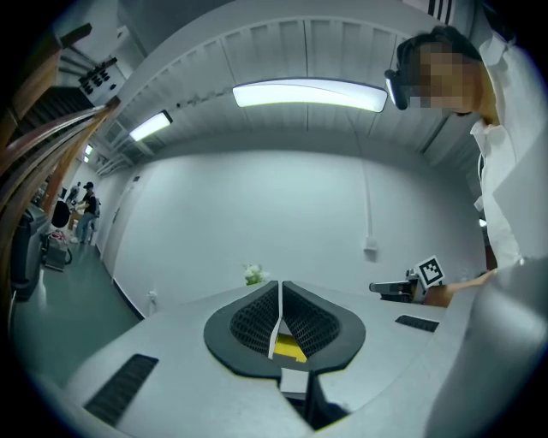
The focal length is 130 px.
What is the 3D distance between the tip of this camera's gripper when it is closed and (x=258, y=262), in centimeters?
82.8

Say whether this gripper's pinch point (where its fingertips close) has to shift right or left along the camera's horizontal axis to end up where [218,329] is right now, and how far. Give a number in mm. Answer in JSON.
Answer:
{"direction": "left", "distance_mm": 34}

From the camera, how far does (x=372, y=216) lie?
0.87m

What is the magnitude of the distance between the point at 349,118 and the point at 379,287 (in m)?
1.58

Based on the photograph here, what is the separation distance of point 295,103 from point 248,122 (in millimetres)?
635

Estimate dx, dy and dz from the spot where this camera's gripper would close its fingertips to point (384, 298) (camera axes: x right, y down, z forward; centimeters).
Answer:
(27.8, 16.3, 14.3)

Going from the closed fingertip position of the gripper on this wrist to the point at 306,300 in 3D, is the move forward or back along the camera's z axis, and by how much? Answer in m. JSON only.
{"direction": "back", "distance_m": 0.035}

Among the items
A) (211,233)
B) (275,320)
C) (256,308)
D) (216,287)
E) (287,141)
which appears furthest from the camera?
(287,141)

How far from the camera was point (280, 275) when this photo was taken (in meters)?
0.83

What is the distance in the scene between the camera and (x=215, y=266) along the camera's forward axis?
3.000 feet

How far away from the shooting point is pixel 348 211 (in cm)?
91.5

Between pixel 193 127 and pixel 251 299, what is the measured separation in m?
2.37

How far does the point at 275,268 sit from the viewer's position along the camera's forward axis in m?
0.85

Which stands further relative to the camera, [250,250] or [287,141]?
[287,141]

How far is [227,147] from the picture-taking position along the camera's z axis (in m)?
1.42

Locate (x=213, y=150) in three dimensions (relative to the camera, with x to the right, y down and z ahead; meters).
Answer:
(-0.815, -0.880, 1.461)

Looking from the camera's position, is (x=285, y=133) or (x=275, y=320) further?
(x=285, y=133)

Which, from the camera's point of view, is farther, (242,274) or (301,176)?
(301,176)

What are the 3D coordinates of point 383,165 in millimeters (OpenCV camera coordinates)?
(1049, -522, 1017)

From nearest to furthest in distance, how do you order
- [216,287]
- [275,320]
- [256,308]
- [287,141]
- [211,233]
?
[256,308] → [275,320] → [216,287] → [211,233] → [287,141]

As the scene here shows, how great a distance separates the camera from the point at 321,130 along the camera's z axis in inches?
51.29

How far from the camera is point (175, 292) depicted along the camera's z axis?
0.87 metres

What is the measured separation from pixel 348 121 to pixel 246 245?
1632 mm

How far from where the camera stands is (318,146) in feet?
3.96

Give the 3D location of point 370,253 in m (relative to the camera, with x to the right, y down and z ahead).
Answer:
(0.657, 0.250, 0.781)

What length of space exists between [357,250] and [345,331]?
94.7 cm

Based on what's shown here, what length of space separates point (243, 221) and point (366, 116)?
1.63m
